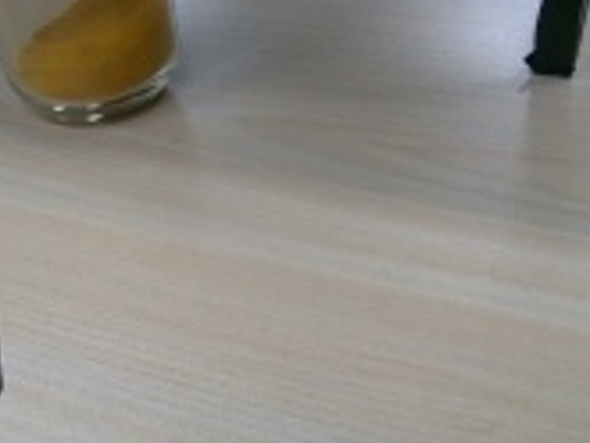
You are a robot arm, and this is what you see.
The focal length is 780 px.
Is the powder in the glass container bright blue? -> No, it's yellowish-orange.
Tell me whether pixel (26, 294) is closer to the camera than the little orange powder at pixel (101, 44). (yes/no) -> yes
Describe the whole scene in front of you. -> A pale wood-grain surface fills most of the view. At the upper left is the lower part of a clear glass container holding yellowish-orange powder, and a dark object comes in from the top right edge. A tiny dark bit also shows at the left edge, and the picture is rather blurry.
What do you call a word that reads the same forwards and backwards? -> A word like that is called a palindrome.
Quick one: depth of pixel (252, 62)? A rough figure will do. Tell me briefly. -> 12 inches from the camera.
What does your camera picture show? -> It shows a light wood-grain surface with part of a glass container of yellowish-orange powder and a dark object at the top right.
Guess how far pixel (116, 412) is from the lens. A rough figure will do. Answer in a sentence. -> I'd estimate 7 inches.
What's the distance to pixel (373, 251) from the camera position? A rough figure will do. Tell me briefly. -> Looks like 9 inches.
